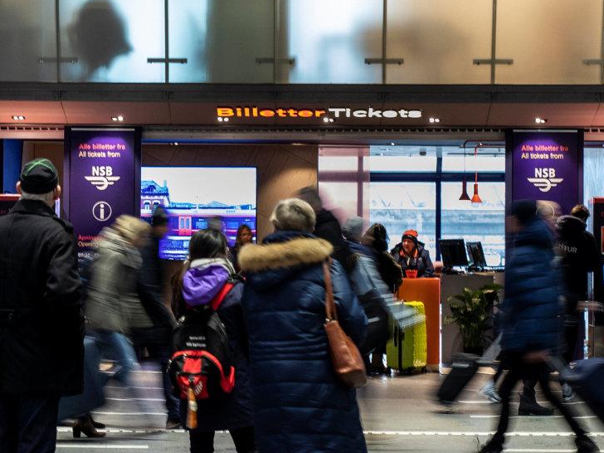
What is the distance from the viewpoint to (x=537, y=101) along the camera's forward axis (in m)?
21.1

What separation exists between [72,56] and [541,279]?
1119cm

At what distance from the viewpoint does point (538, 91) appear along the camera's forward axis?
68.9 ft

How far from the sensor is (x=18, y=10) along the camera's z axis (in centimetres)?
2063

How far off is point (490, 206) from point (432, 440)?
1007cm

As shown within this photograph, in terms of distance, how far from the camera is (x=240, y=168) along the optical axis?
2171 centimetres

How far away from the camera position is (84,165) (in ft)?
69.7

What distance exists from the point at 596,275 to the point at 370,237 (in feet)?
19.5

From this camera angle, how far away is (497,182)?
72.6 ft

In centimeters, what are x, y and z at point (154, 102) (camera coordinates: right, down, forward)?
(-194, -163, 2070)

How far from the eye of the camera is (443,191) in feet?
73.1

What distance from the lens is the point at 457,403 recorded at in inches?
609

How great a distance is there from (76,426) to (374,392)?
4.75 meters

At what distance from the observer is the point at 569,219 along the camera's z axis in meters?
14.9

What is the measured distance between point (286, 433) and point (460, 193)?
606 inches

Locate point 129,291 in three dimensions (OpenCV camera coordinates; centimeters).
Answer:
(-138, 52, 1259)

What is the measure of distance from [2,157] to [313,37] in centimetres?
460

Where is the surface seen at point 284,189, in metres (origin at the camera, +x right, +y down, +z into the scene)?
(-0.24, -0.51, 21.76)
